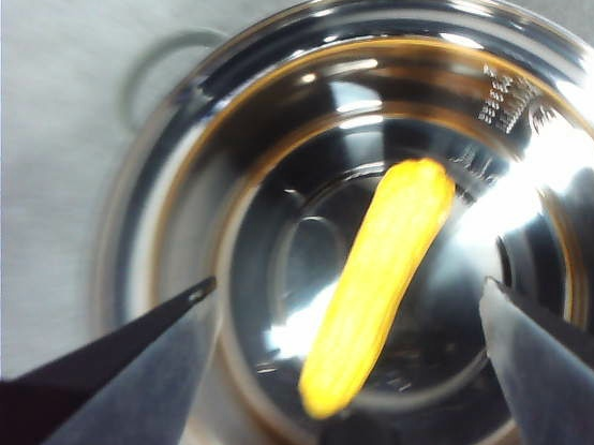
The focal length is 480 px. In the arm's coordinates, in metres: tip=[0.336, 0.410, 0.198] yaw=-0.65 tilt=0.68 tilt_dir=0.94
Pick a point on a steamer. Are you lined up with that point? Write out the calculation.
Steamer: pixel (138, 209)
Spot straight below the gripper: (351, 313)
Gap right in the picture: about -0.086 m
Gap up in the picture: about 0.037 m
Picture right, in the arm's axes = (cos(yaw), sin(yaw)) = (cos(-0.65), sin(-0.65)) = (0.796, -0.605)
Picture up, in the arm's axes = (-sin(yaw), cos(yaw)) = (0.605, 0.796)
Move = gap right * picture right + gap up * picture up = -0.086 * (0.796, -0.605) + 0.037 * (0.605, 0.796) = (-0.046, 0.081) m
Target = tip + move = (0.336, 0.410) + (-0.046, 0.081) = (0.290, 0.491) m
Distance to move = sqrt((-0.046)^2 + 0.081^2) = 0.093 m
Lined up (within 0.02 m)? 0.093 >= 0.02, so no
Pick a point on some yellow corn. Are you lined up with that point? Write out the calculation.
Yellow corn: pixel (381, 271)
Spot straight below the gripper: (351, 313)
Gap right in the picture: about 0.014 m
Gap up in the picture: about 0.019 m
Picture right, in the arm's axes = (cos(yaw), sin(yaw)) = (cos(-0.65), sin(-0.65)) = (0.796, -0.605)
Picture up, in the arm's axes = (-sin(yaw), cos(yaw)) = (0.605, 0.796)
Move = gap right * picture right + gap up * picture up = 0.014 * (0.796, -0.605) + 0.019 * (0.605, 0.796) = (0.023, 0.007) m
Target = tip + move = (0.336, 0.410) + (0.023, 0.007) = (0.359, 0.417) m
Distance to move = sqrt(0.023^2 + 0.007^2) = 0.024 m
Lined up (within 0.02 m)? 0.024 >= 0.02, so no
